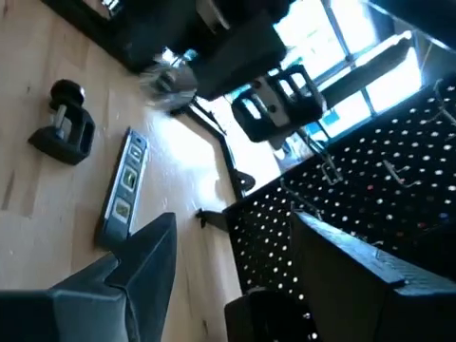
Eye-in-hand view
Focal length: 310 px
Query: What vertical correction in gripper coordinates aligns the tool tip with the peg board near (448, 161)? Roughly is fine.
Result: Shift 6 centimeters down.
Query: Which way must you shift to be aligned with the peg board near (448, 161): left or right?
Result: right
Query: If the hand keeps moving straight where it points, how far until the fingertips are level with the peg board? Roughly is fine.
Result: Estimated 26 centimeters.
